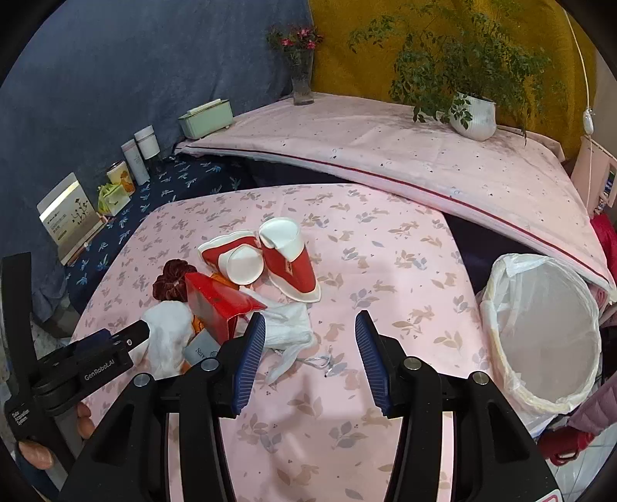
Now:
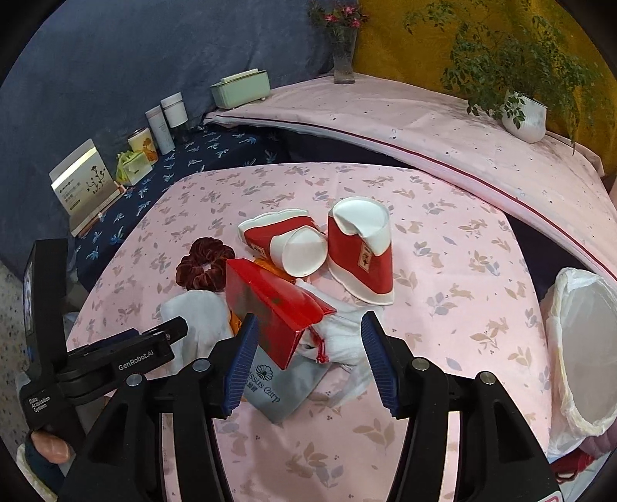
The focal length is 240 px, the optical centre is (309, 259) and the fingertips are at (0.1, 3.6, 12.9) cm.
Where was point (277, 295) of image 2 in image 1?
[220, 300]
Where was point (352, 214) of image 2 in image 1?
[271, 232]
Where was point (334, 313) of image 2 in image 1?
[264, 309]
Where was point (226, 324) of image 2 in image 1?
[189, 325]
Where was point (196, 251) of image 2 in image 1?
[168, 271]
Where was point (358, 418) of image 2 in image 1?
[291, 393]
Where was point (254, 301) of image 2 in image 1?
[204, 304]
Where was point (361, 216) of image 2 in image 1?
[278, 232]
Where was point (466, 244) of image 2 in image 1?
[394, 245]
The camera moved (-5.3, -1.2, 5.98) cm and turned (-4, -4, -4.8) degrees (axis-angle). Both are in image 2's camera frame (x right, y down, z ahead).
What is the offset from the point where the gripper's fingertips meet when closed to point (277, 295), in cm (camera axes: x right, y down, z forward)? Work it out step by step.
Match in image 1: (220, 300)
Lens distortion: too large to triangulate
Estimated depth ≈ 16.3 cm
Right of the camera = (x - centre x) · depth / focal length = (277 - 309) · 16.3 / 240 = -2.2 cm
Down from the camera = (y - centre y) · depth / focal length = (295 - 259) · 16.3 / 240 = 2.4 cm
Offset = (right, down, depth) - fingertips = (-2.2, 2.4, 16.3) - (0.1, 3.6, 12.9) = (-2.3, -1.2, 3.4) cm
Between the fingers? no
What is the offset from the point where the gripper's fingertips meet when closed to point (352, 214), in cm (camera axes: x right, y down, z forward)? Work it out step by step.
Match in image 1: (271, 232)
Lens distortion: small
With the camera's turn undone = (271, 232) rotated by (4, 4, 4.8) degrees = (291, 213)
Disparity in x = 291 - 352 = -61 px
Pixels from centre = 291 - 309 = -18 px
Depth = (focal length · move right - pixels from centre · move ahead) / disparity = (240 · (-5.3) - (-18) · 5.98) / (-61) = (-1272 - (-107.64)) / (-61) = -1164.36 / (-61) = 19.1 cm
Right of the camera = (x - centre x) · depth / focal length = (352 - 309) · 19.1 / 240 = 3.4 cm
Down from the camera = (y - centre y) · depth / focal length = (214 - 259) · 19.1 / 240 = -3.6 cm
Offset = (right, down, depth) - fingertips = (3.4, -3.6, 19.1) - (0.1, 3.6, 12.9) = (3.3, -7.2, 6.2) cm
Between the fingers? no
